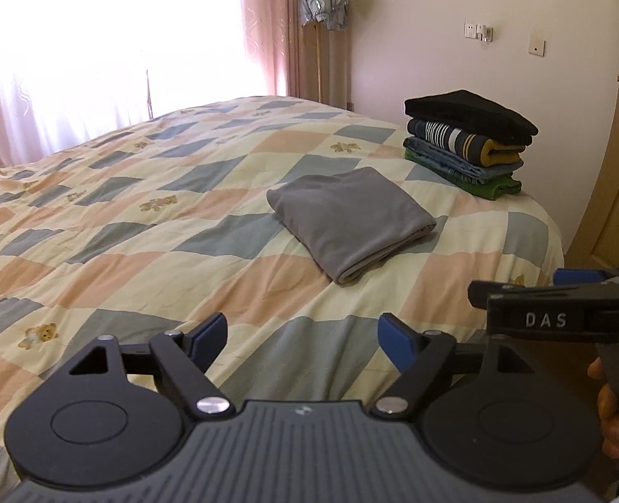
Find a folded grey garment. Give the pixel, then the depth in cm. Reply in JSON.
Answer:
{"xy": [352, 220], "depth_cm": 45.2}

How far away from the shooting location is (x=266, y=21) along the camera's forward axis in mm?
1652

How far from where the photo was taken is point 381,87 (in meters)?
1.895

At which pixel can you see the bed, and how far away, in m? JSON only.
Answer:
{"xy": [145, 237], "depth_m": 0.466}

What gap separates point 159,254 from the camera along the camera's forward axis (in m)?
0.420

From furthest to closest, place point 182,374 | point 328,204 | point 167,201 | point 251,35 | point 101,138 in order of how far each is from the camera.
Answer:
point 251,35 → point 101,138 → point 167,201 → point 328,204 → point 182,374

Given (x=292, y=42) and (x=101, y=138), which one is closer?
(x=101, y=138)

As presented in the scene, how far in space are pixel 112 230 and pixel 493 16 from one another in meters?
1.848

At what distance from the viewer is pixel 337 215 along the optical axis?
0.455 meters

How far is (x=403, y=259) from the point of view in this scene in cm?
41.6

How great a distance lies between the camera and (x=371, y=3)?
61.69 inches

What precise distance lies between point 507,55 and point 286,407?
1.757 metres

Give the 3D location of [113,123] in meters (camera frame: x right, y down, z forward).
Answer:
(-1.230, -0.799, 1.498)

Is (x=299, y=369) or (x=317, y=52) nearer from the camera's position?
(x=299, y=369)

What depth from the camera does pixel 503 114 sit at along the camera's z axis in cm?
49.3

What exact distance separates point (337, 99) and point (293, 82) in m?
0.468

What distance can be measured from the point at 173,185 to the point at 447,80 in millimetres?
1624

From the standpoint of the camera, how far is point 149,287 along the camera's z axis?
36.5cm

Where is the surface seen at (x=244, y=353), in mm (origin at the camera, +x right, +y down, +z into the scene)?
(-65, 102, 290)
